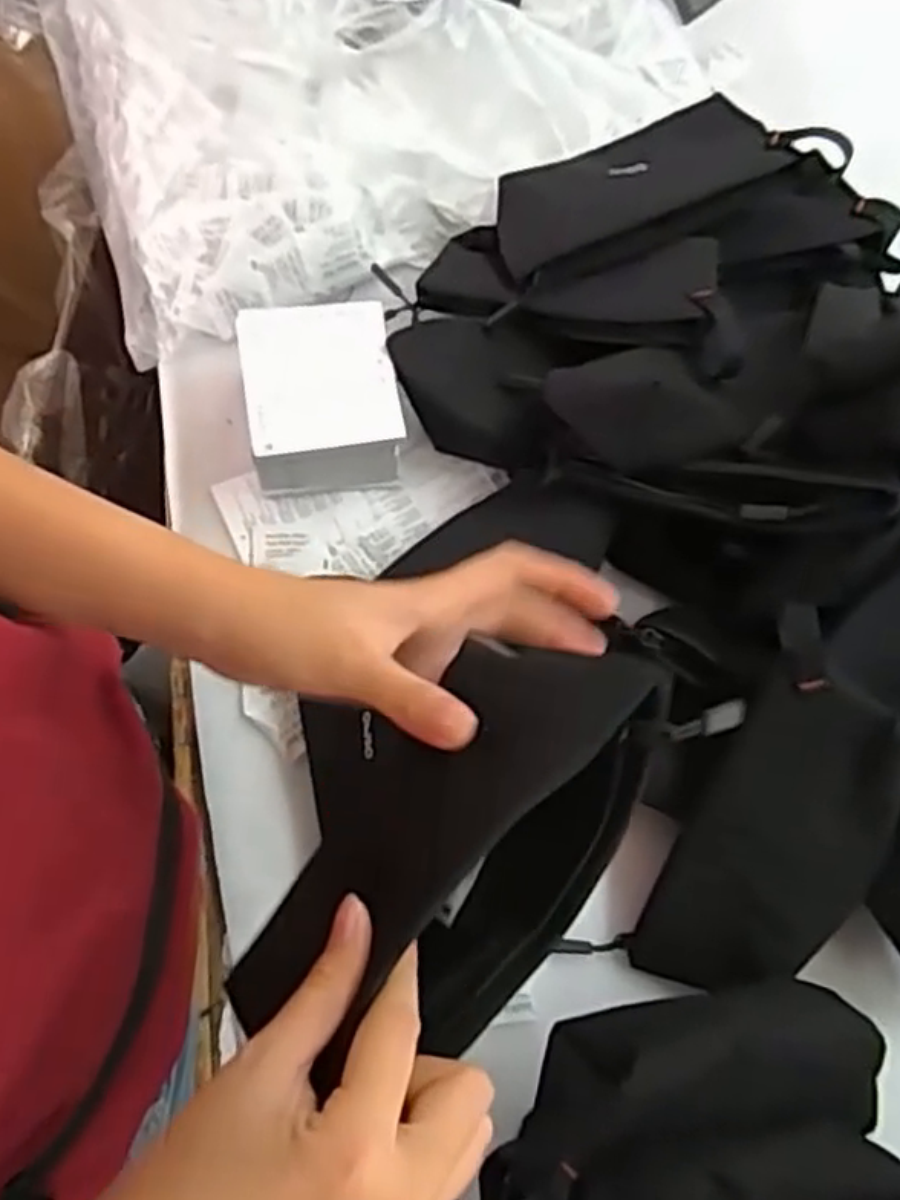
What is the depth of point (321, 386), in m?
0.568
